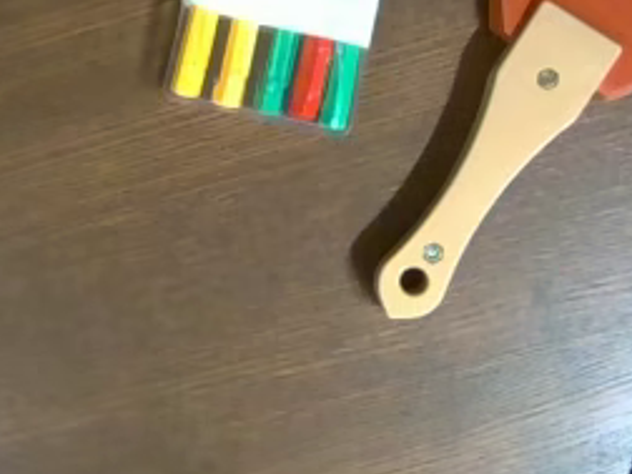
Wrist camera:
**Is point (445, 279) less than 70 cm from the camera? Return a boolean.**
true

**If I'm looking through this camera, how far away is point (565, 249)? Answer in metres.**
~0.33 m

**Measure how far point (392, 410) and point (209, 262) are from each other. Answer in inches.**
~4 in

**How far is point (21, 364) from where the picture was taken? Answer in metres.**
~0.33 m

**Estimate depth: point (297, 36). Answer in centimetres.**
~30 cm

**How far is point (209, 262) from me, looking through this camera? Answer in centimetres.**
~33 cm

